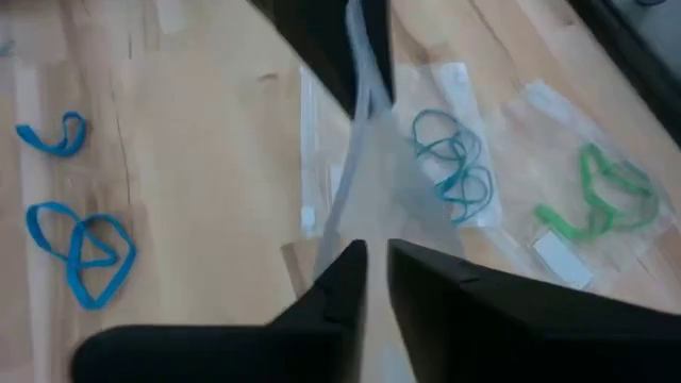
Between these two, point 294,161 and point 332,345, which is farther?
point 294,161

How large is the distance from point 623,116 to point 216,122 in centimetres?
36.7

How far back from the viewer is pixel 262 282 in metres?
0.25

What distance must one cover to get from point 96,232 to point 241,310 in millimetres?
128

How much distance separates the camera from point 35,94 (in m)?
0.30

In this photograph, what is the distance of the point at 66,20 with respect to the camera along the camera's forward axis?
1.076 ft

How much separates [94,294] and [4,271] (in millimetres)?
68

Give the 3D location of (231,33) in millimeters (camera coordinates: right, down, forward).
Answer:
(-107, -153, 330)

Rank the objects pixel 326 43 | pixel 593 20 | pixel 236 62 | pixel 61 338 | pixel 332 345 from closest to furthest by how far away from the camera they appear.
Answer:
pixel 332 345 → pixel 326 43 → pixel 61 338 → pixel 236 62 → pixel 593 20

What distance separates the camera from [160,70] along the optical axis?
1.025 feet

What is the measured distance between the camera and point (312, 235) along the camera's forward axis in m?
0.27

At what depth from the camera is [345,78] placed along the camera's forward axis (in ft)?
0.26

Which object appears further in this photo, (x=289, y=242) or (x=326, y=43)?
(x=289, y=242)

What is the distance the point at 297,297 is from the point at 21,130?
25.9 centimetres

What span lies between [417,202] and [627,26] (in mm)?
281

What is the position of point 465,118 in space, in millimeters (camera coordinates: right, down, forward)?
(109, -67, 307)

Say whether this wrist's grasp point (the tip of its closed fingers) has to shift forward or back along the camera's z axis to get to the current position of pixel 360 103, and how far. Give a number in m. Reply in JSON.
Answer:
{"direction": "back", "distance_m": 0.028}

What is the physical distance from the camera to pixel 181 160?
0.929 ft

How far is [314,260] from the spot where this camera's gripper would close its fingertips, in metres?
0.16

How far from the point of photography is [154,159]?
283 mm

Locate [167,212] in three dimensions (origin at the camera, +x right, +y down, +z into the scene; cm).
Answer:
(-13.6, 1.4, 26.8)

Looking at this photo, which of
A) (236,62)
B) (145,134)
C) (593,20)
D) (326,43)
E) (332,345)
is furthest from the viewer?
(593,20)

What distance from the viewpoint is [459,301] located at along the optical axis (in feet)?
0.22

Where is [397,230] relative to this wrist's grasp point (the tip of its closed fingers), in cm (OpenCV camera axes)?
(2.9, 0.8, 14.3)

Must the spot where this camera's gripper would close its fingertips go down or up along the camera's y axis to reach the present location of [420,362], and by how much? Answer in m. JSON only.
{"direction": "down", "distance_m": 0.019}

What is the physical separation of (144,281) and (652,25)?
504mm
